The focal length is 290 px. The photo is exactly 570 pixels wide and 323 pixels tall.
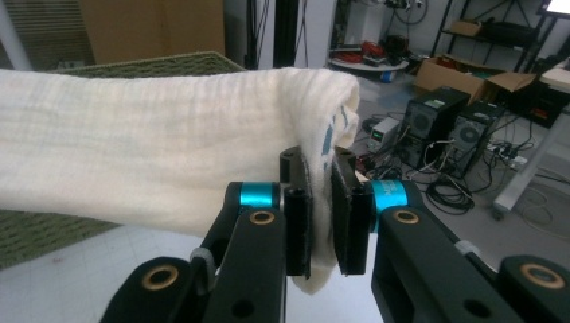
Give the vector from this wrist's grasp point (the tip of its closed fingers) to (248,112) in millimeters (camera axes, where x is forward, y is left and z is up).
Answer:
(31, 27, 33)

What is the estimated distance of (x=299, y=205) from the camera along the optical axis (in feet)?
0.260

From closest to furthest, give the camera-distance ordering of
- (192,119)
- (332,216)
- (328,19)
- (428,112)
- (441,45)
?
(332,216) < (192,119) < (428,112) < (328,19) < (441,45)

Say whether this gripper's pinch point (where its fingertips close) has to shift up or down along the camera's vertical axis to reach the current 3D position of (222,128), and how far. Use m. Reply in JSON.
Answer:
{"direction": "up", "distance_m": 0.025}

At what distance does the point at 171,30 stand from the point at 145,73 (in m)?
1.334

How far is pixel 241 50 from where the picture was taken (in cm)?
219.4

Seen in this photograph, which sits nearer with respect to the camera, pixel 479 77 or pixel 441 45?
pixel 479 77

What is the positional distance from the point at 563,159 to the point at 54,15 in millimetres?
3680

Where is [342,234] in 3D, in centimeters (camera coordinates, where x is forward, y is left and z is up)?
(8.4, -1.7, -2.1)

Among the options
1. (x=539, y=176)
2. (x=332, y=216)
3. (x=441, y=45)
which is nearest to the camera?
(x=332, y=216)

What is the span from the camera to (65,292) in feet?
0.947

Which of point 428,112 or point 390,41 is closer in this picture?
point 428,112

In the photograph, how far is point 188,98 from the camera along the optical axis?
0.520 ft

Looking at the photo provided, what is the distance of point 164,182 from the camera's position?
15.3 cm

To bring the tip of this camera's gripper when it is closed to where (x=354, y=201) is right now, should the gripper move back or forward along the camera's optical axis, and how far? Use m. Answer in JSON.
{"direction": "back", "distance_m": 0.035}

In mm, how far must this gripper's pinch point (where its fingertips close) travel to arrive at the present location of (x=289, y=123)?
33

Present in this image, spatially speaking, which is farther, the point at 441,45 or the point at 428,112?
the point at 441,45

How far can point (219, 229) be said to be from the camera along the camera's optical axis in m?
0.074

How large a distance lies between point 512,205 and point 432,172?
0.378m

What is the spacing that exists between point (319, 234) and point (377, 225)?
21mm

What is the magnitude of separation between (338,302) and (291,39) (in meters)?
1.246

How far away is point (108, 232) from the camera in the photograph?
0.352 metres

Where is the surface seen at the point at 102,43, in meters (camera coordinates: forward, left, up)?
(1.532, 0.959, 0.626)

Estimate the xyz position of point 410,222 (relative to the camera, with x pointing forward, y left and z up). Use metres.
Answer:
(0.068, -0.029, -0.014)

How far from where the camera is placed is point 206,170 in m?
0.149

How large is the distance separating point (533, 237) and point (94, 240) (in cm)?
160.1

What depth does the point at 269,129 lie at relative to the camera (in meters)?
0.141
